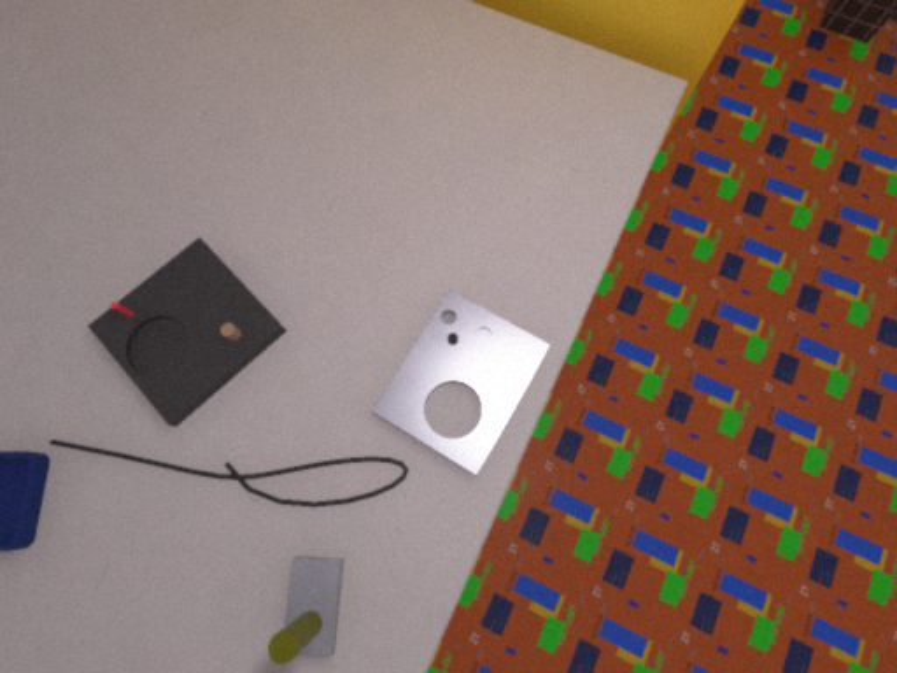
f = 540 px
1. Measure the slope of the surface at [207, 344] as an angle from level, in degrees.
0 degrees
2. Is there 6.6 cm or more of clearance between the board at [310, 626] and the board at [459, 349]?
yes
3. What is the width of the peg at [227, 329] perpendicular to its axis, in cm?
1.1 cm
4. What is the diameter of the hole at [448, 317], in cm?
1.3 cm
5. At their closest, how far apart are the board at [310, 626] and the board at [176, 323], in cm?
14.1 cm
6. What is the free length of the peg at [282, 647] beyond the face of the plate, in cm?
6.1 cm
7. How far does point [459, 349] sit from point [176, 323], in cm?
23.6 cm
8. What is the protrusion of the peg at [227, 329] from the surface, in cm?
1.3 cm
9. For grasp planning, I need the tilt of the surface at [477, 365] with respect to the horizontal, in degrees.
0 degrees
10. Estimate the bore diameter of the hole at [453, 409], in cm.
4.6 cm
